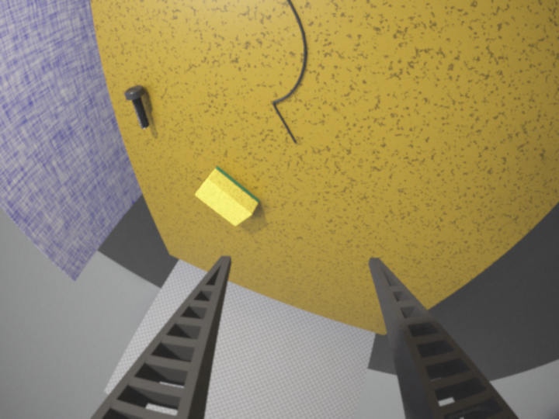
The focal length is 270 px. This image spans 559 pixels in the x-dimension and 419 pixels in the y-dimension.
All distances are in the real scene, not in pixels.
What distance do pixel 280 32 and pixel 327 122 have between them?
0.113m

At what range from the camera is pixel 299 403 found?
630mm

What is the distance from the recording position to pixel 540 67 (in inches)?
5.38

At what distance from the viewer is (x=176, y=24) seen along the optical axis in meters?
0.245

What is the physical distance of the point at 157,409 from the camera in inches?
22.21

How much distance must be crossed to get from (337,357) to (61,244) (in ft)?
2.993

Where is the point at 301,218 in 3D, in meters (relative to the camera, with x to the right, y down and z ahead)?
(0.036, 0.014, 0.426)

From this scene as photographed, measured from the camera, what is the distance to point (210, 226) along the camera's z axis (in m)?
0.555

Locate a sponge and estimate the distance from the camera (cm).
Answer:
[227, 197], 39.6 cm

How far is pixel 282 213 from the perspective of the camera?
0.435 metres

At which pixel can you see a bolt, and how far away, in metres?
(137, 104), 0.335 metres

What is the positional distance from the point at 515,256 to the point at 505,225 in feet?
4.725

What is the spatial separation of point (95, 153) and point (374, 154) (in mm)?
754

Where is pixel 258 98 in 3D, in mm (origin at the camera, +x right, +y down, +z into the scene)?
(-24, -131, 292)

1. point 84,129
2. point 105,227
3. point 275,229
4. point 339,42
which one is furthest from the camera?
point 105,227

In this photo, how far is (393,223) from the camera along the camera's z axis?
0.361 m

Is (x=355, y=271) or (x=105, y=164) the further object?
(x=105, y=164)

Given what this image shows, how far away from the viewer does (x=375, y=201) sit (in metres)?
0.344

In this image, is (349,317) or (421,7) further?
(349,317)
